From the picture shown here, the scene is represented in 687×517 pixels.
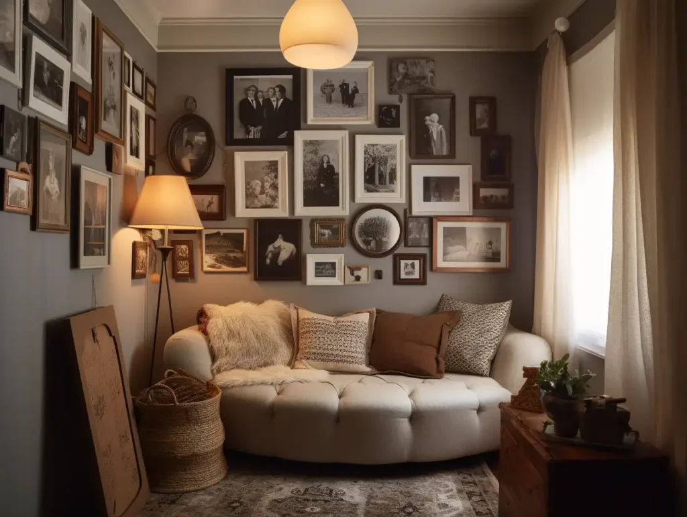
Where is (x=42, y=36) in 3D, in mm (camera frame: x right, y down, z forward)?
(-1283, -947, 2359)

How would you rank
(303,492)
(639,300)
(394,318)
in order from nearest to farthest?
1. (639,300)
2. (303,492)
3. (394,318)

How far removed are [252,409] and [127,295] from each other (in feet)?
3.51

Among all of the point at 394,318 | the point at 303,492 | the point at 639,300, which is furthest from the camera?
the point at 394,318

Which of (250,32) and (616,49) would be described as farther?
(250,32)

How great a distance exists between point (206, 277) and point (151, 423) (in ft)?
4.46

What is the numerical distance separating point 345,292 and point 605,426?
88.9 inches

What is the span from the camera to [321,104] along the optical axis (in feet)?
13.1

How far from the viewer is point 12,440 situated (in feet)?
6.99

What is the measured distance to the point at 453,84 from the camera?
4031mm

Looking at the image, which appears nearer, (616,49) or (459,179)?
(616,49)

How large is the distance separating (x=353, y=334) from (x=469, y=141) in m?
1.66

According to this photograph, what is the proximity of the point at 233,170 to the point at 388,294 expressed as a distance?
1.45m

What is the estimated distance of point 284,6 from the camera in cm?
375

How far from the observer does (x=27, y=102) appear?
2.23m

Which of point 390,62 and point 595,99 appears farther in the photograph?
point 390,62

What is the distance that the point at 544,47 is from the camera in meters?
3.82

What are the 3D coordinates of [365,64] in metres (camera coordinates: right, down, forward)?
(0.16, -1.40, 3.99)

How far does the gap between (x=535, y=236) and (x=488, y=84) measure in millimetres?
1158

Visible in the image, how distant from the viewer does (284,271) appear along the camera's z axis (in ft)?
13.2

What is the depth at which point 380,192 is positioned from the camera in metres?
4.02

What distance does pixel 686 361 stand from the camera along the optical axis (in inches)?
77.0

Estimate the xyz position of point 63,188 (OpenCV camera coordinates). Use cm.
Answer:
(-127, -32, 252)
